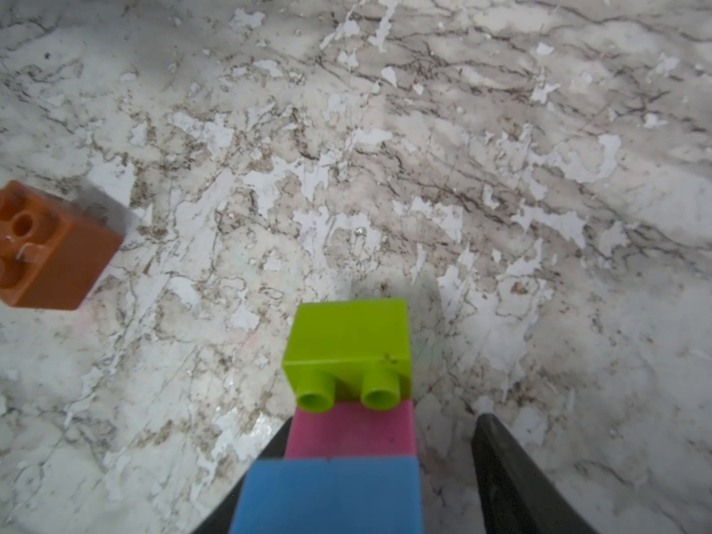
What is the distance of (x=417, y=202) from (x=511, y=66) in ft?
0.225

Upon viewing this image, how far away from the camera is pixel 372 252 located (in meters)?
0.113

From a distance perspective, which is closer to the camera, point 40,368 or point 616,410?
point 616,410

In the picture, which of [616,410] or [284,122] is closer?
[616,410]

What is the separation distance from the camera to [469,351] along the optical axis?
10.1 centimetres

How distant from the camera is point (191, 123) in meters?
0.135

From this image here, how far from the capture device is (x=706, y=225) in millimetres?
97

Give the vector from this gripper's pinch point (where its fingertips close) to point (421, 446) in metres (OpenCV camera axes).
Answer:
(0.013, 0.005, 0.003)

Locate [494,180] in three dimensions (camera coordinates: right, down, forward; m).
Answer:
(0.054, -0.031, 0.111)

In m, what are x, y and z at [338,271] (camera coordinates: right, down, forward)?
(-0.006, 0.001, 0.113)

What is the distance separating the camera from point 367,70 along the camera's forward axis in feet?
0.419

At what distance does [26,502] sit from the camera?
11.5 centimetres

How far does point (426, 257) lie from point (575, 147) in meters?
0.071

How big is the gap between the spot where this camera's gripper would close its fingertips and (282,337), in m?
0.048

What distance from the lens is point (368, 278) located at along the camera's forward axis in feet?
0.365

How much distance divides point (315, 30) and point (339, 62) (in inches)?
0.78

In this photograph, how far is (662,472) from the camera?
0.282 ft

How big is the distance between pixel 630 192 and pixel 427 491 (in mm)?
123

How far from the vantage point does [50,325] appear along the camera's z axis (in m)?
0.126

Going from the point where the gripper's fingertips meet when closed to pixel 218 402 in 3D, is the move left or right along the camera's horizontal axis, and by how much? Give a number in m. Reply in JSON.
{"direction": "left", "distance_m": 0.058}

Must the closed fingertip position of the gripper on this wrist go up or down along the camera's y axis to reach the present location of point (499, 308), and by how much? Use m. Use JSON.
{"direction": "up", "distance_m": 0.036}

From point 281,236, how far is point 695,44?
183mm

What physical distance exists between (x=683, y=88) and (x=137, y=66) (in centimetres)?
23.2

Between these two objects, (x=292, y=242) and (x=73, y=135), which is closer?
(x=292, y=242)

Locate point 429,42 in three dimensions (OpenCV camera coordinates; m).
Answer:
(0.032, -0.090, 0.126)
